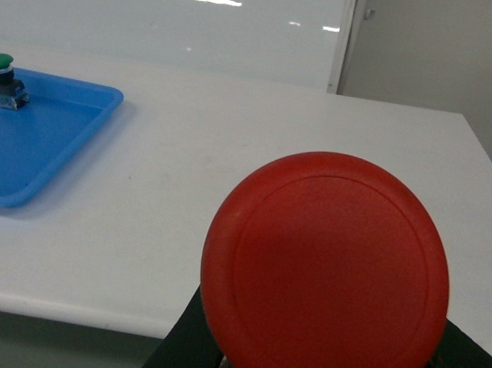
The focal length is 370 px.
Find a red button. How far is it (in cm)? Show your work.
Location: (325, 264)
Endpoints: (201, 259), (446, 259)
Size in the image = 446 - 201 = 245 px
Actual size: about 4.3 cm
Distance = focal length * actual size / size in the image = 370 * 4.3 / 245 = 6.5 cm
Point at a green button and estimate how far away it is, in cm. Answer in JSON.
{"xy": [2, 79], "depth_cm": 50.0}
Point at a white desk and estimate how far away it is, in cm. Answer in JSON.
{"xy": [236, 160], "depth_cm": 51.5}
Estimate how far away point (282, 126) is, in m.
0.60
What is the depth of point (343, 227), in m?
0.06
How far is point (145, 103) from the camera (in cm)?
59.4
